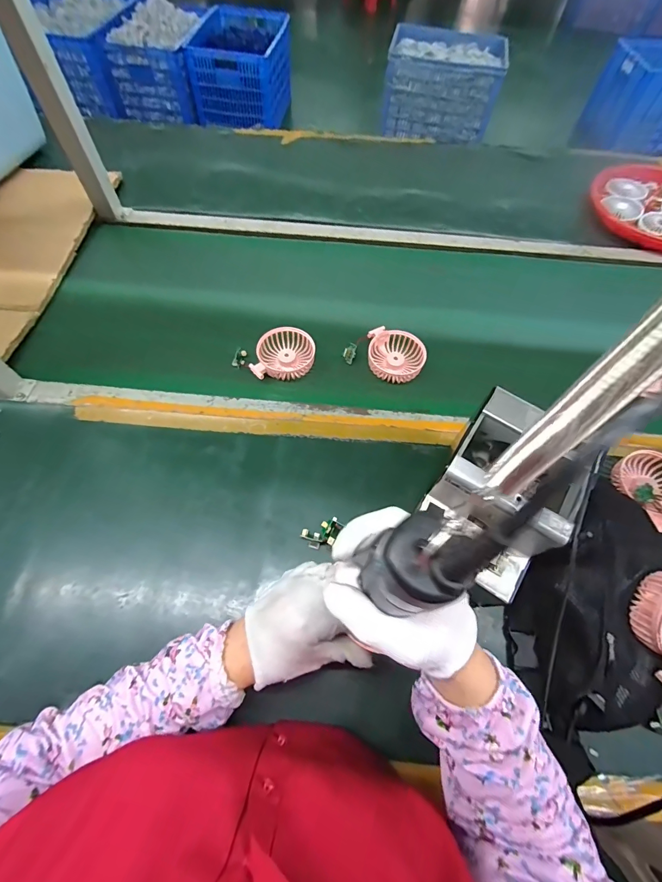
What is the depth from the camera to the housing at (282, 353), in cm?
60.0
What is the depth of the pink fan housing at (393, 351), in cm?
60.0
